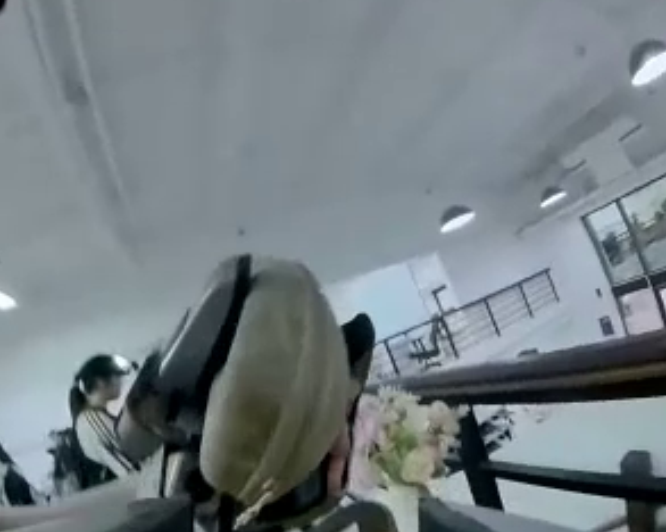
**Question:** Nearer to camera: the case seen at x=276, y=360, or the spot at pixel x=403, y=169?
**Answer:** the case seen at x=276, y=360

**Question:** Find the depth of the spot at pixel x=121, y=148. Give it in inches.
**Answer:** 107.4 inches

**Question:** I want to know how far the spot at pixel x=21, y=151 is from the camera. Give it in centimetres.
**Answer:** 203.6 centimetres

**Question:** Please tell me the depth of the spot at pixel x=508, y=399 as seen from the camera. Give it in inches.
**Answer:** 20.4 inches

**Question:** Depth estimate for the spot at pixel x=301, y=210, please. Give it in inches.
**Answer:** 188.3 inches

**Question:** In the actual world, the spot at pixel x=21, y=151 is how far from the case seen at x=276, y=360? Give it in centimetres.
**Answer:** 315.4 centimetres

